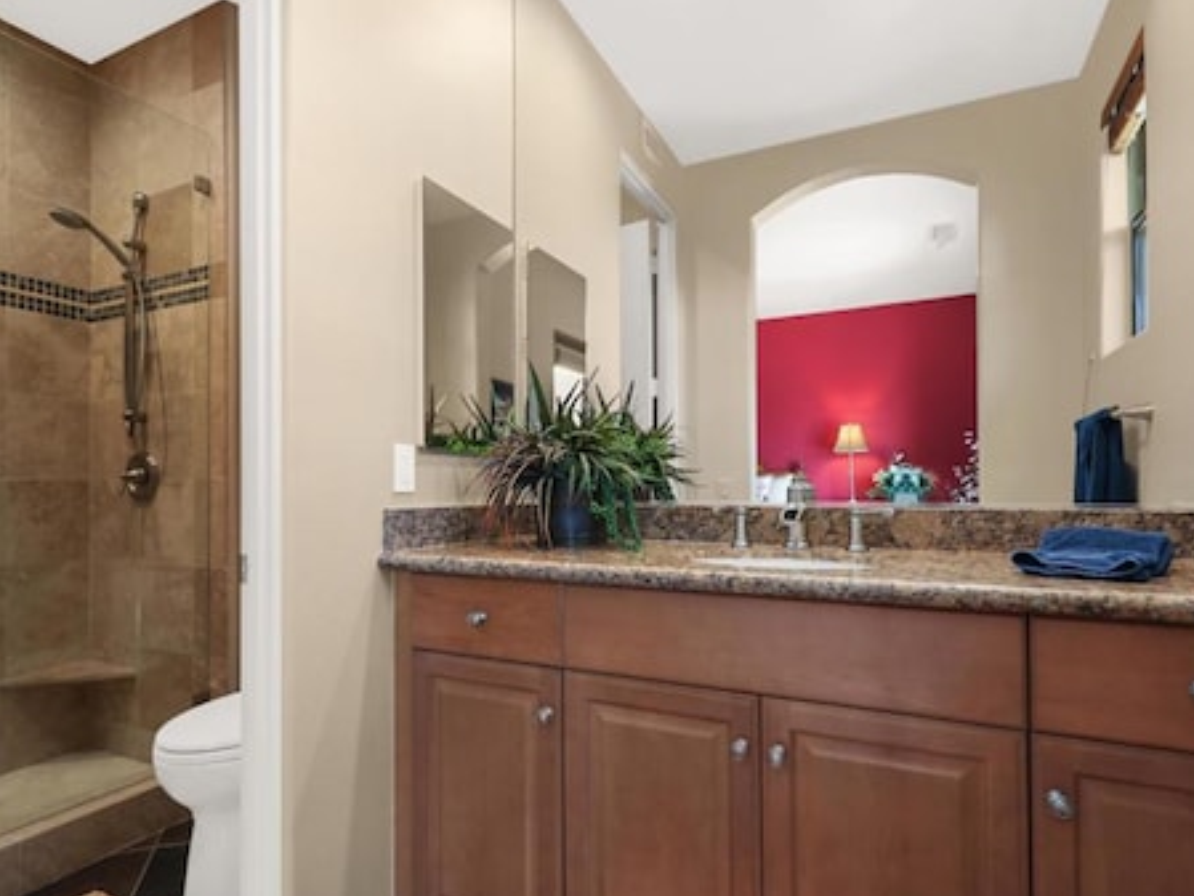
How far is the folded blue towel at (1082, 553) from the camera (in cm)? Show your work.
Endpoints: (1012, 552), (1172, 560)
Actual span ≈ 26.1 cm
Apparent span = sqrt((1172 - 1012)^2 + (560 - 552)^2) = 160 px
Focal length ≈ 690 px
Depth = focal length * actual span / apparent span = 690 * 26.1 / 160 = 112.6 cm
